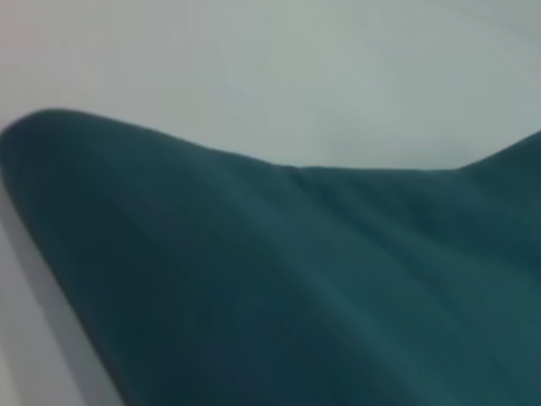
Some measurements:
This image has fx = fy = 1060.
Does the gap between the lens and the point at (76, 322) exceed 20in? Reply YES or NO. NO
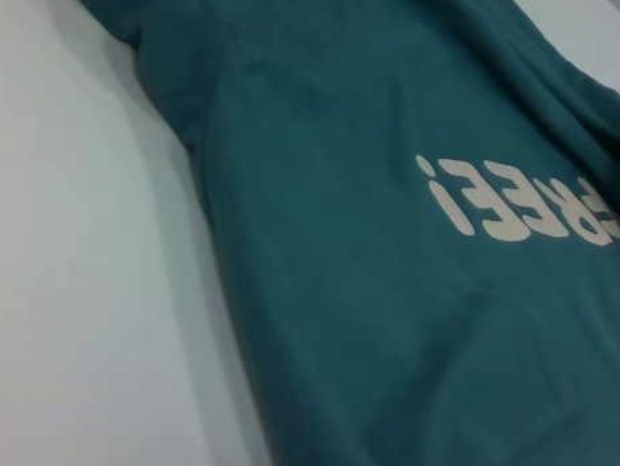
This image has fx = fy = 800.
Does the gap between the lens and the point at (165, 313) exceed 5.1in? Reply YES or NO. YES
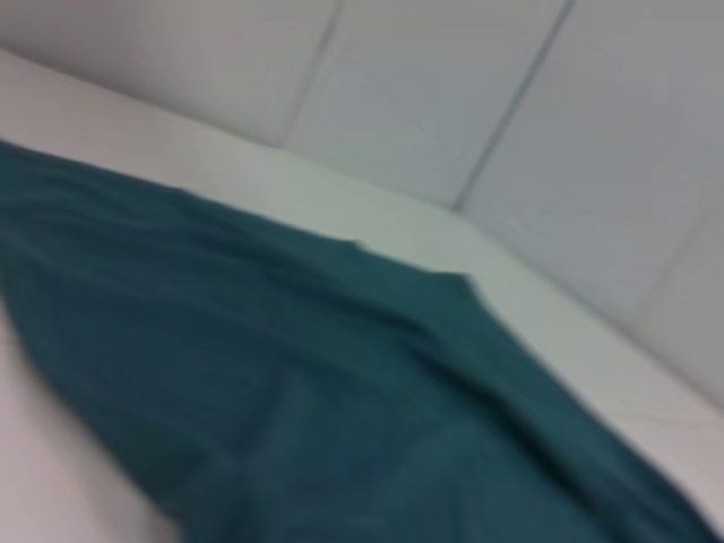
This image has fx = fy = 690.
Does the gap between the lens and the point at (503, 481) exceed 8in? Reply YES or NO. YES
